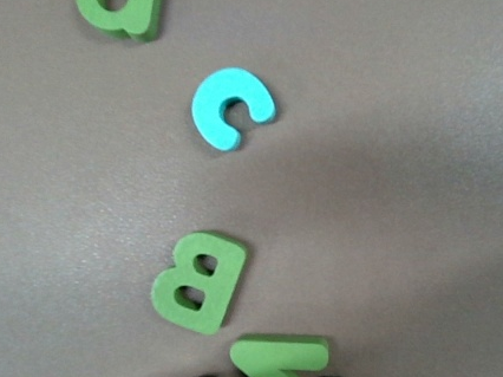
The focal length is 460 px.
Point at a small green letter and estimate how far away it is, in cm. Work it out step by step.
Pixel: (203, 317)
Endpoints: (179, 325), (214, 234)
Size in the image = √((214 - 179)² + (325 - 234)²) = 97 px
Actual size ≈ 3.2 cm
Depth = focal length · actual size / size in the image = 460 · 3.2 / 97 = 15.2 cm
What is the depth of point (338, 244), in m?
0.15
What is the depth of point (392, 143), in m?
0.15
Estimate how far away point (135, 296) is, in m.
0.15
